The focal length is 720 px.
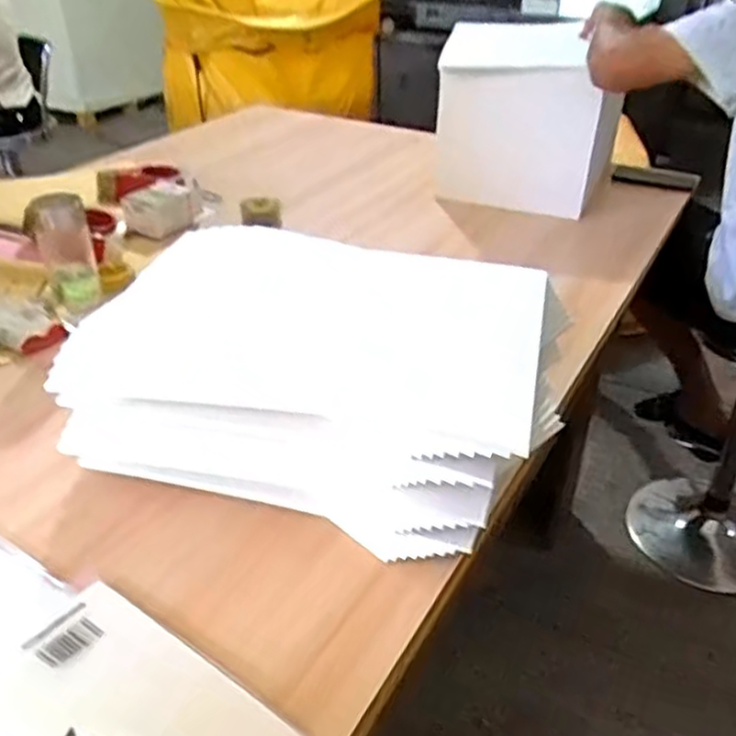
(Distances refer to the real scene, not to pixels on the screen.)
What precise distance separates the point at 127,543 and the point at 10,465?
0.20 metres

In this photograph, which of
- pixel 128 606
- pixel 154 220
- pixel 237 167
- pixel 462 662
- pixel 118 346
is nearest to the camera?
pixel 128 606

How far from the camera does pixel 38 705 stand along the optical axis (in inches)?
21.00

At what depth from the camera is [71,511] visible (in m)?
0.72

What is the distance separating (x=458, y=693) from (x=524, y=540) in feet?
1.47

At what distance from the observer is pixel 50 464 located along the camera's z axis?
78.1cm

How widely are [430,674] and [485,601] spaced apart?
247 millimetres

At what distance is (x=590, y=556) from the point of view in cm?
181.6

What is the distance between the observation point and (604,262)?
149.9 centimetres

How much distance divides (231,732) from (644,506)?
5.498 ft

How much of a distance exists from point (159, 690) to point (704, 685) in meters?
1.46

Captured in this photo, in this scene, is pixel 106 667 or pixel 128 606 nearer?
pixel 106 667

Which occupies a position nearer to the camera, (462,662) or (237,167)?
(462,662)

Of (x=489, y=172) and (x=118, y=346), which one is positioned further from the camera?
(x=489, y=172)

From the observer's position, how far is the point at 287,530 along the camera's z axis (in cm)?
67.8

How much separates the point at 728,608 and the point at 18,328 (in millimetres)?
1652

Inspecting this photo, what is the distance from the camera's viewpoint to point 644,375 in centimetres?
251.6

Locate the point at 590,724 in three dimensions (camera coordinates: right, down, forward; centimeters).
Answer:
(46.7, 74.9, 151.4)

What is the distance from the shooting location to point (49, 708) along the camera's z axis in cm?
53.2

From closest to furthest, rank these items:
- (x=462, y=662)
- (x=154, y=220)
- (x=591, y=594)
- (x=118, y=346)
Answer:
(x=118, y=346) → (x=154, y=220) → (x=462, y=662) → (x=591, y=594)

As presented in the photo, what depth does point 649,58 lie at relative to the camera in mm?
1195

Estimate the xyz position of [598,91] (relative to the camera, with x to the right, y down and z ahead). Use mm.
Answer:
(403, -483, 1258)

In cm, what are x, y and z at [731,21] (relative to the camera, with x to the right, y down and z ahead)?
(53.2, -50.6, 105.4)
